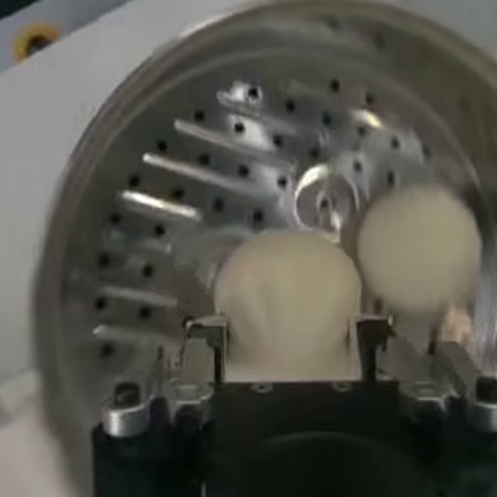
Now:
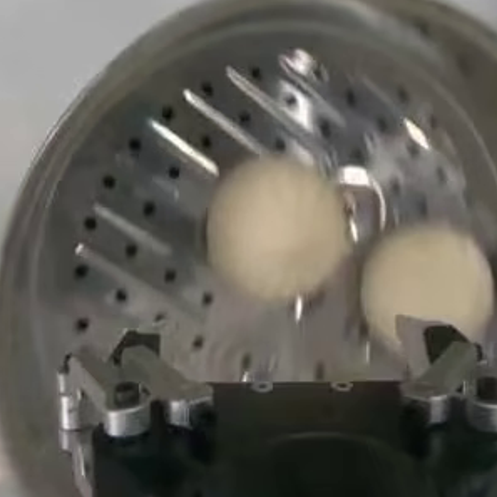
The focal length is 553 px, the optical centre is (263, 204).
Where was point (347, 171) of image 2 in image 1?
[311, 171]
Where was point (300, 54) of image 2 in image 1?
[234, 84]
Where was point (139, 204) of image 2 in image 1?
[138, 270]
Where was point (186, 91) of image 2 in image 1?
[145, 154]
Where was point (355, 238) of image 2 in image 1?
[338, 225]
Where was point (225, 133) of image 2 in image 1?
[191, 178]
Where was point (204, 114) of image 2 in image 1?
[168, 168]
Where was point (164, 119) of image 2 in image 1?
[133, 186]
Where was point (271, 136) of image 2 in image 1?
[234, 166]
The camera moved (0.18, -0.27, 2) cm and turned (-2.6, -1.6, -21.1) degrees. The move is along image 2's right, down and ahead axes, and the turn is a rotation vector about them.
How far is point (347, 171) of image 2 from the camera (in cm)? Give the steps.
Same point in image 1: (311, 171)
Lens distortion: small
Without the rotation = (311, 171) rotated by (2.6, 1.6, 21.1) degrees = (340, 169)
Disparity in x = 340 - 347 = -7 px, too small to triangulate
Estimated depth ≈ 31.5 cm
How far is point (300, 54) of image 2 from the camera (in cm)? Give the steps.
Same point in image 1: (234, 84)
Lens distortion: small
Without the rotation = (234, 84) rotated by (2.6, 1.6, 21.1) degrees = (299, 58)
Disparity in y = 58 - 54 = 4 px, too small to triangulate
Estimated depth ≈ 29.8 cm
